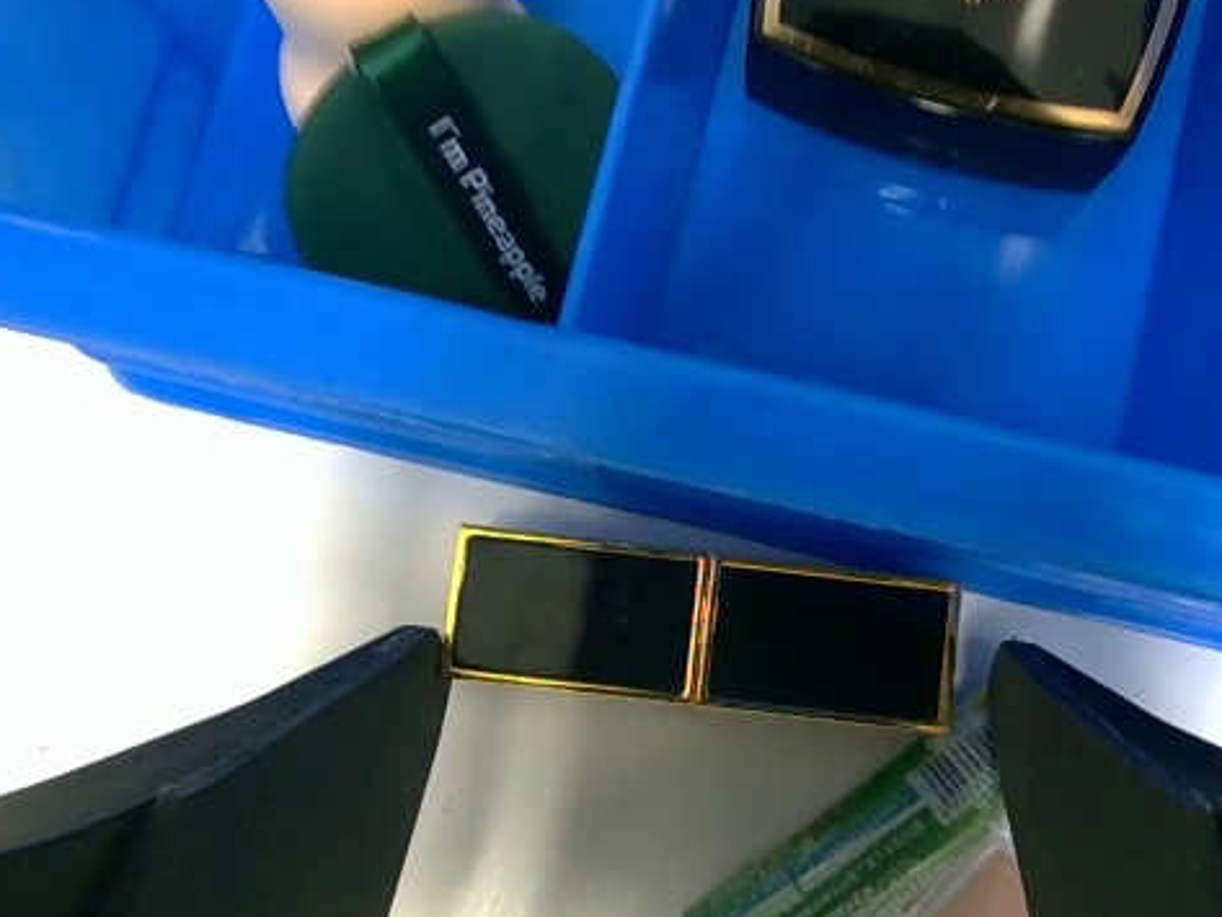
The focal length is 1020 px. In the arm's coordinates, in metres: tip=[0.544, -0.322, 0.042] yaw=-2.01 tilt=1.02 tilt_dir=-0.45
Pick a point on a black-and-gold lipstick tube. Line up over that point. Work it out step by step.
Black-and-gold lipstick tube: pixel (701, 631)
Spot straight below the gripper: (710, 662)
Gap right in the picture: about -0.001 m
Gap up in the picture: about 0.005 m
Picture right, in the arm's axes = (cos(yaw), sin(yaw)) = (cos(-2.01), sin(-2.01)) = (-0.425, -0.905)
Picture up, in the arm's axes = (-sin(yaw), cos(yaw)) = (0.905, -0.425)
Move = gap right * picture right + gap up * picture up = -0.001 * (-0.425, -0.905) + 0.005 * (0.905, -0.425) = (0.005, -0.001) m
Target = tip + move = (0.544, -0.322) + (0.005, -0.001) = (0.549, -0.323) m
Distance to move = sqrt(0.005^2 + (-0.001)^2) = 0.005 m
Lined up before moving (within 0.02 m)? 0.005 < 0.02, so yes
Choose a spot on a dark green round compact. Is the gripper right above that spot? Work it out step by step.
Dark green round compact: pixel (455, 166)
Spot straight below the gripper: (710, 662)
Gap right in the picture: about -0.034 m
Gap up in the picture: about 0.066 m
Picture right, in the arm's axes = (cos(yaw), sin(yaw)) = (cos(-2.01), sin(-2.01)) = (-0.425, -0.905)
Picture up, in the arm's axes = (-sin(yaw), cos(yaw)) = (0.905, -0.425)
Move = gap right * picture right + gap up * picture up = -0.034 * (-0.425, -0.905) + 0.066 * (0.905, -0.425) = (0.074, 0.003) m
Target = tip + move = (0.544, -0.322) + (0.074, 0.003) = (0.618, -0.319) m
Distance to move = sqrt(0.074^2 + 0.003^2) = 0.074 m
Lined up (within 0.02 m)? 0.074 >= 0.02, so no
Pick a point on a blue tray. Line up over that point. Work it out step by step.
Blue tray: pixel (959, 450)
Spot straight below the gripper: (710, 662)
Gap right in the picture: about 0.025 m
Gap up in the picture: about 0.017 m
Picture right, in the arm's axes = (cos(yaw), sin(yaw)) = (cos(-2.01), sin(-2.01)) = (-0.425, -0.905)
Picture up, in the arm's axes = (-sin(yaw), cos(yaw)) = (0.905, -0.425)
Move = gap right * picture right + gap up * picture up = 0.025 * (-0.425, -0.905) + 0.017 * (0.905, -0.425) = (0.005, -0.030) m
Target = tip + move = (0.544, -0.322) + (0.005, -0.030) = (0.549, -0.352) m
Distance to move = sqrt(0.005^2 + (-0.030)^2) = 0.030 m
Lined up before moving (within 0.02 m)? 0.030 >= 0.02, so no
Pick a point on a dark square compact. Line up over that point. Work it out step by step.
Dark square compact: pixel (972, 11)
Spot straight below the gripper: (710, 662)
Gap right in the picture: about 0.040 m
Gap up in the picture: about 0.101 m
Picture right, in the arm's axes = (cos(yaw), sin(yaw)) = (cos(-2.01), sin(-2.01)) = (-0.425, -0.905)
Picture up, in the arm's axes = (-sin(yaw), cos(yaw)) = (0.905, -0.425)
Move = gap right * picture right + gap up * picture up = 0.040 * (-0.425, -0.905) + 0.101 * (0.905, -0.425) = (0.074, -0.079) m
Target = tip + move = (0.544, -0.322) + (0.074, -0.079) = (0.618, -0.401) m
Distance to move = sqrt(0.074^2 + (-0.079)^2) = 0.108 m
Lined up before moving (within 0.02 m)? 0.108 >= 0.02, so no
